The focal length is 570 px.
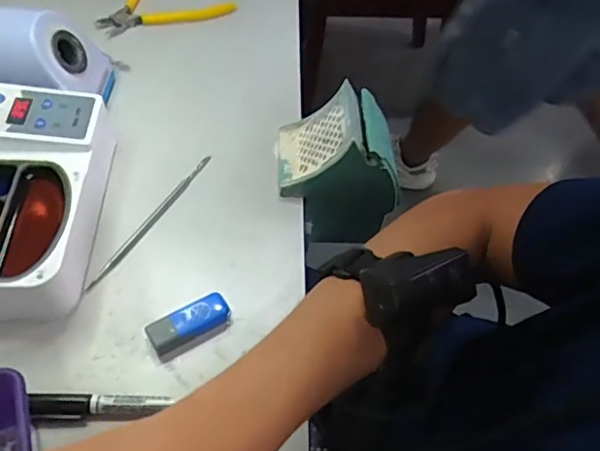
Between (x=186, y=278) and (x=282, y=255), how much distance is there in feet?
0.264

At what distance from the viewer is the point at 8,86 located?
0.489 metres

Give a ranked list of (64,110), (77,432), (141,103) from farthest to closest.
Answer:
(141,103), (64,110), (77,432)

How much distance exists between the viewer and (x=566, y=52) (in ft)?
3.358

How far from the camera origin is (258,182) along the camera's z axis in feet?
1.679

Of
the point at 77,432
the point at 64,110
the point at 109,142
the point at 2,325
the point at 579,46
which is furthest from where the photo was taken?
the point at 579,46

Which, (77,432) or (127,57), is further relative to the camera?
(127,57)

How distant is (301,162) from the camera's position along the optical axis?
0.521 m

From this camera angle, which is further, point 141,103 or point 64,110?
point 141,103

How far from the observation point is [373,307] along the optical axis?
30.6cm

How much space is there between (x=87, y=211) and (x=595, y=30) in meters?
0.943

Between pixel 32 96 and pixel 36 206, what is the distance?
0.340 ft

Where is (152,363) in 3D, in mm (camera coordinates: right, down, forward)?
(-107, 100, 413)

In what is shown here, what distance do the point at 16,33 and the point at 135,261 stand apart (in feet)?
0.771

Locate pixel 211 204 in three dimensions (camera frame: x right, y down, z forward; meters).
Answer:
(-0.078, -0.018, 0.496)

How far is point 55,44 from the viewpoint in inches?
20.29

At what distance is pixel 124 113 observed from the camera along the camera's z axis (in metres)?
0.587

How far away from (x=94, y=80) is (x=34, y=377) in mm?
293

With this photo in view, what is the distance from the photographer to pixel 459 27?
4.029 ft

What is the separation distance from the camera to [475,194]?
40.4 centimetres

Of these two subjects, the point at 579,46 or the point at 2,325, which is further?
the point at 579,46

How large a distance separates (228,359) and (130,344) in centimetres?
7.4

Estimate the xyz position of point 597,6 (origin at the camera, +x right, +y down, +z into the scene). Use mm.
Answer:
(504, -371, 962)
